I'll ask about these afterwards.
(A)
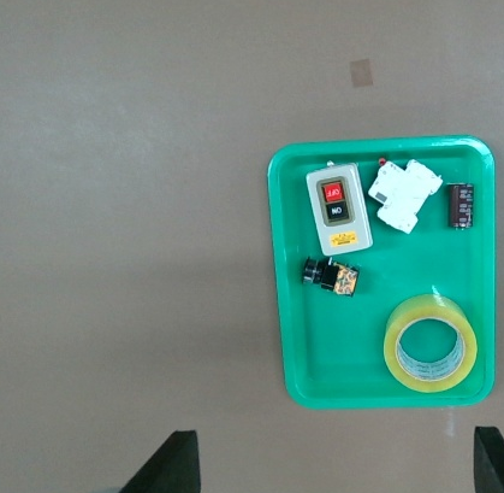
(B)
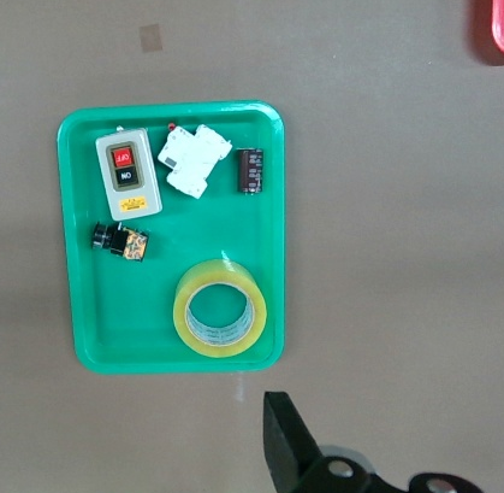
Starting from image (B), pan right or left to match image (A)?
Left.

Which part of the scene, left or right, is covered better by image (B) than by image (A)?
Right.

